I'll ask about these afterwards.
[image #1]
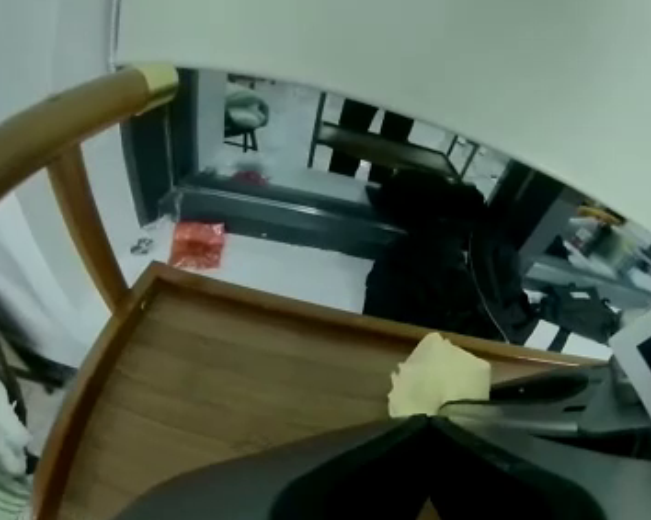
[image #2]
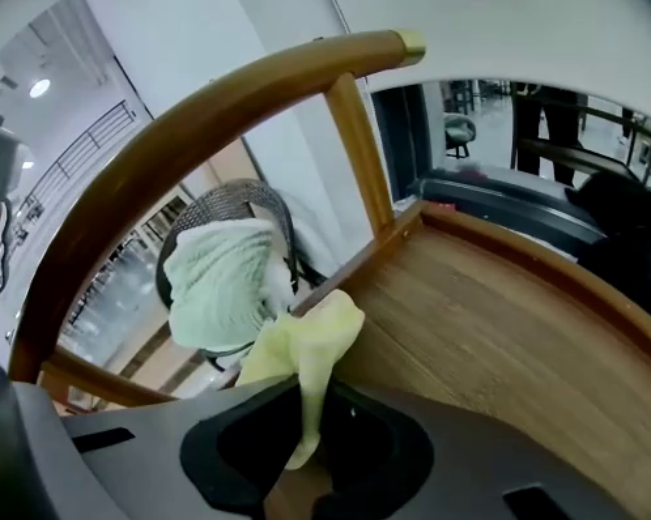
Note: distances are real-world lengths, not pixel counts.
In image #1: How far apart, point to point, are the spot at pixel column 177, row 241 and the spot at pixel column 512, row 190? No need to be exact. 0.83 m
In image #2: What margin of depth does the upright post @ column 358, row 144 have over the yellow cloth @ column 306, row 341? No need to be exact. 0.02 m
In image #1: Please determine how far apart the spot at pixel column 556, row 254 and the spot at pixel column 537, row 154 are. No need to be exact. 0.69 m
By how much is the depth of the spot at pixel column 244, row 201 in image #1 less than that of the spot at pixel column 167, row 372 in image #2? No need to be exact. 0.13 m
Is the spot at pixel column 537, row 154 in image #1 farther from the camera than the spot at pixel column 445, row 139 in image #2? No
